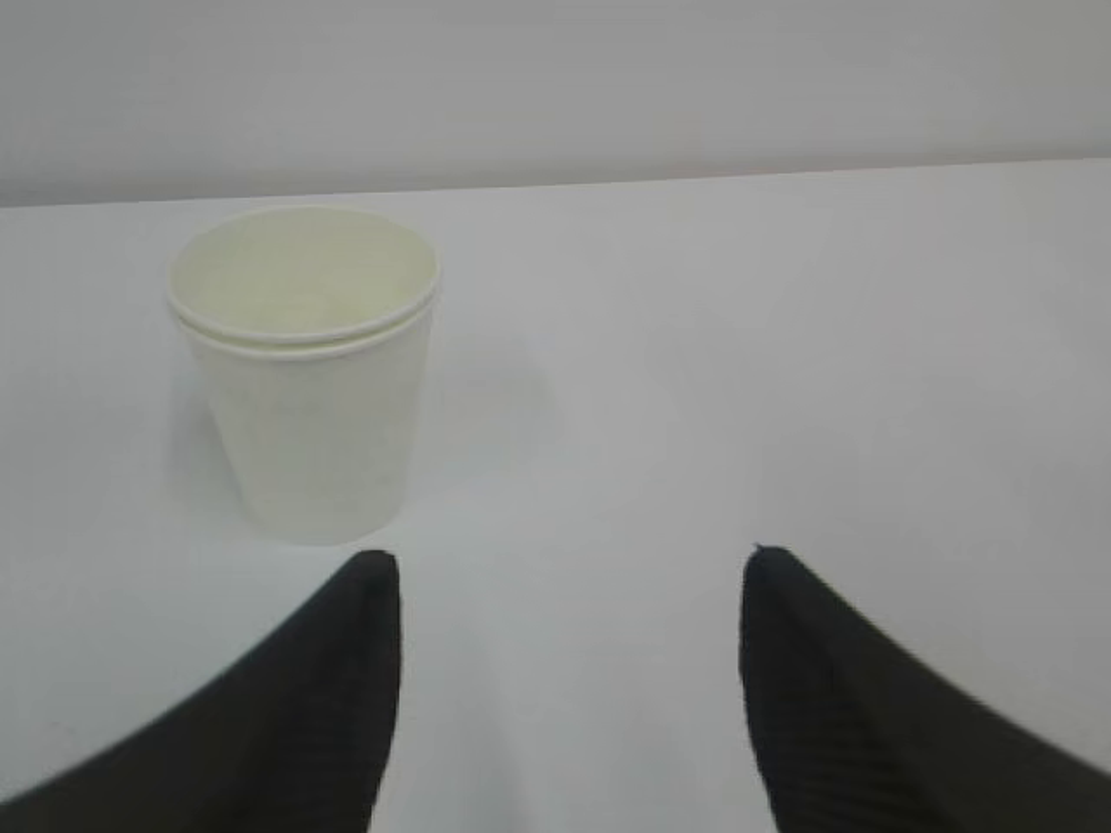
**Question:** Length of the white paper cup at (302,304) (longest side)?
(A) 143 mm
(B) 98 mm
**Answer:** (B) 98 mm

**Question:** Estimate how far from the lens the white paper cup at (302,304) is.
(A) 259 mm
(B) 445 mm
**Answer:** (A) 259 mm

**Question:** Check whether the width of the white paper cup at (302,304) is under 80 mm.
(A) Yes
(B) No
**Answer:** (A) Yes

